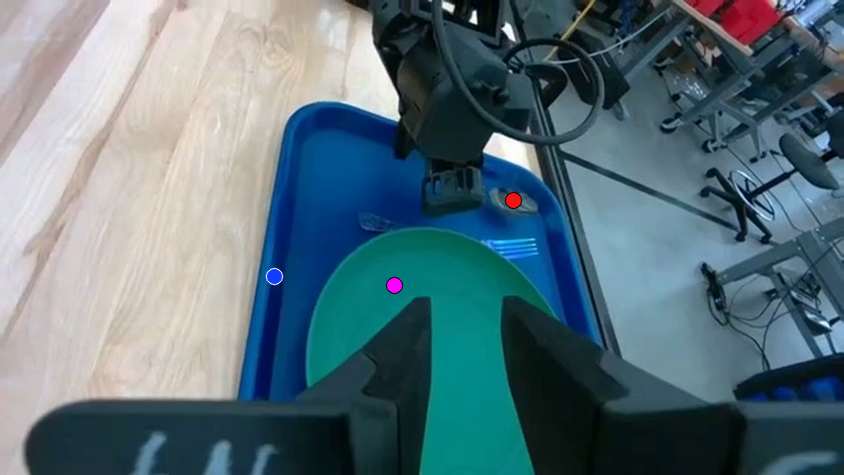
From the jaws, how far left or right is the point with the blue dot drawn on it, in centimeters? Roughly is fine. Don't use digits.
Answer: thirteen centimetres left
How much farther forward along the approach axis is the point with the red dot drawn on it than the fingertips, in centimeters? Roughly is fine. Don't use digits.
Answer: forty-two centimetres
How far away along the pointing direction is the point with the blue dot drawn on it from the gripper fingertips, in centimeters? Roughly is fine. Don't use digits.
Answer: twenty-one centimetres
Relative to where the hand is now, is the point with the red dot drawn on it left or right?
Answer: right
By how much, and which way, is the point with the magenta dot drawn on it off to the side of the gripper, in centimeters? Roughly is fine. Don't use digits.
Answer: four centimetres left
